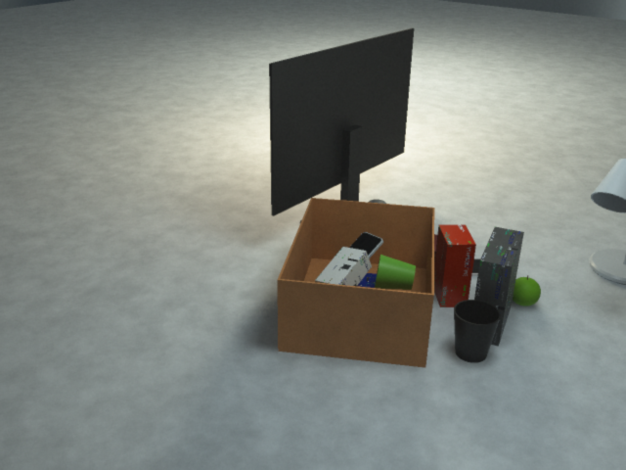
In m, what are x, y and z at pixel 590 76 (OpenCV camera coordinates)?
(1.451, -0.826, 3.514)

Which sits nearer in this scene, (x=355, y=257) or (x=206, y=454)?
(x=206, y=454)

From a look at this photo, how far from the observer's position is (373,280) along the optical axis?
150.0 centimetres

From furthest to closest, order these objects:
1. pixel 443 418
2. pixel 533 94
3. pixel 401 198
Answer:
pixel 533 94, pixel 401 198, pixel 443 418

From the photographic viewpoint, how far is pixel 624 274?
1641mm

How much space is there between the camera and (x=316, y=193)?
177.5cm

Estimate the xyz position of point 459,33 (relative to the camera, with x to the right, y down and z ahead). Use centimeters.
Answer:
(99.0, -136.1, 455.0)

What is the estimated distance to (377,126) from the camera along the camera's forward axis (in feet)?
6.275

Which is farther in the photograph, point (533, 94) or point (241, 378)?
point (533, 94)

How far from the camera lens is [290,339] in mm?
1358

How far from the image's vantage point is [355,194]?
1.879 m

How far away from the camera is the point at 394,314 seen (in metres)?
1.292

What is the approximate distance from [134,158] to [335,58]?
0.984m

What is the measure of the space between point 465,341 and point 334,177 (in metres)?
0.657

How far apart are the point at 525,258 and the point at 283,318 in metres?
0.740

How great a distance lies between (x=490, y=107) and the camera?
9.792 ft

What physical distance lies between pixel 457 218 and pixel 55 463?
1.269 meters
